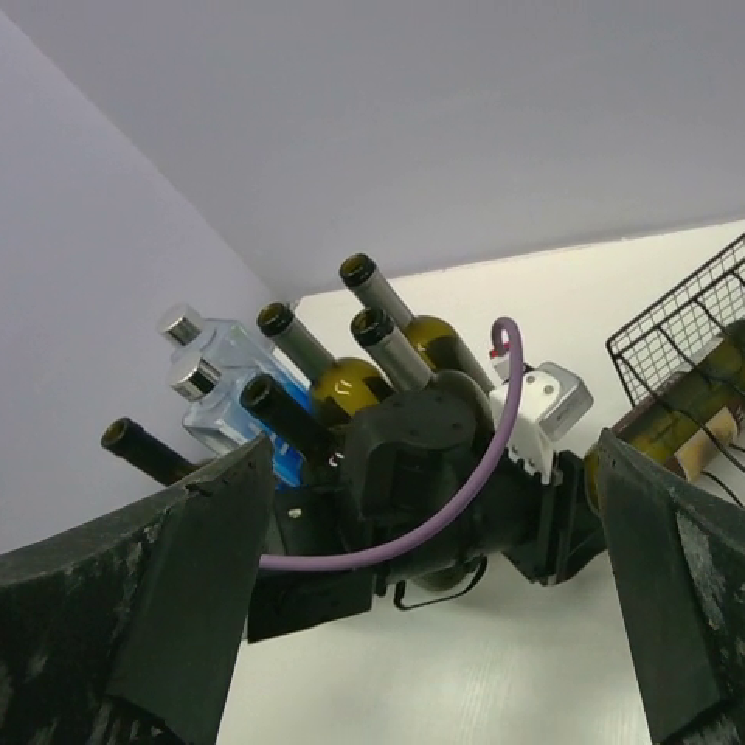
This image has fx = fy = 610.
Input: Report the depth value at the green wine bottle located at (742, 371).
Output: ~49.9 centimetres
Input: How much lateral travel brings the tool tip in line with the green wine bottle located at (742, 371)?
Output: Right by 24.1 centimetres
